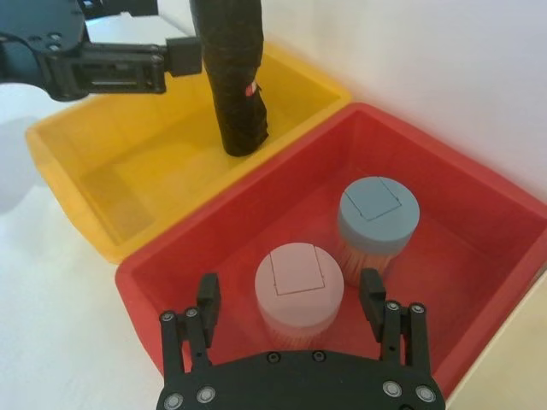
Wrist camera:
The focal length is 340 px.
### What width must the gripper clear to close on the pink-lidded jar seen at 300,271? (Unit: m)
0.049 m

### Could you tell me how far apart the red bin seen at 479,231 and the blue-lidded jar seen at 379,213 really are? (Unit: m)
0.114 m

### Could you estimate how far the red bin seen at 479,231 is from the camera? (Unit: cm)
26.4 cm

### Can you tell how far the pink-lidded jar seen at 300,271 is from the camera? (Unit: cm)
19.4 cm

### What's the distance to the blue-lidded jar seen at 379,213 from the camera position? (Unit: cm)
20.7 cm

